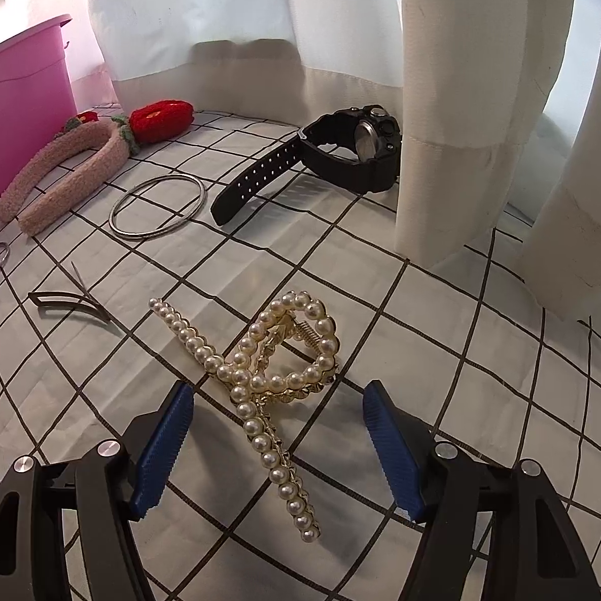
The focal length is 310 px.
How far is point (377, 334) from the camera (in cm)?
13.7
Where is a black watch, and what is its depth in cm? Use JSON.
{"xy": [367, 132], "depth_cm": 17.4}
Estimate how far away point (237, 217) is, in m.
0.184
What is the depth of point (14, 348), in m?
0.137
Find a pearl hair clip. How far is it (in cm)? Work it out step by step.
Position in the image: (246, 377)
Edge pixels: (238, 416), (337, 351)
Apparent size = sqrt((337 - 238)^2 + (416 - 351)^2) = 118 px
Physical size: about 3.7 cm
Distance from the camera = focal length * physical size / apparent size = 310 * 3.7 / 118 = 9.7 cm
